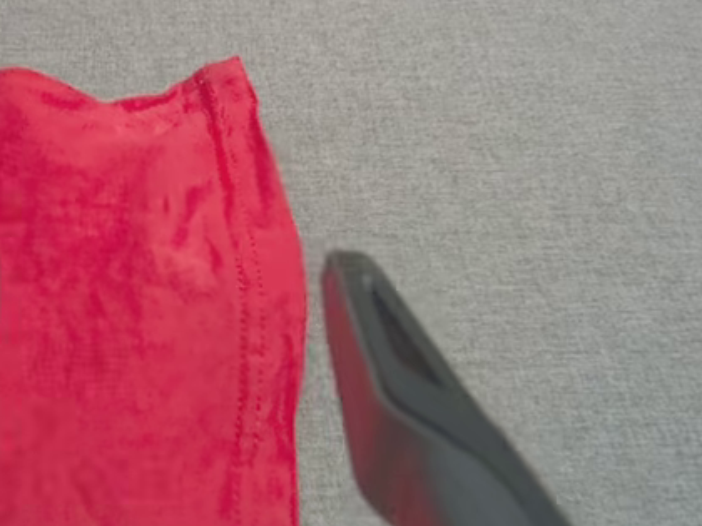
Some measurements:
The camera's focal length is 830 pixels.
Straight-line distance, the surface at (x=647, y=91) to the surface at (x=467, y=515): 27 cm.
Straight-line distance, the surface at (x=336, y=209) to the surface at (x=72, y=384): 10 cm.
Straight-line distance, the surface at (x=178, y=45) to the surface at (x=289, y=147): 6 cm.
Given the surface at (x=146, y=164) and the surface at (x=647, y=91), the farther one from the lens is the surface at (x=647, y=91).
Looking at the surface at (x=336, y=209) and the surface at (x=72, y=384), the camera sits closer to the surface at (x=72, y=384).
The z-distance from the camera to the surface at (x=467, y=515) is 8 cm.
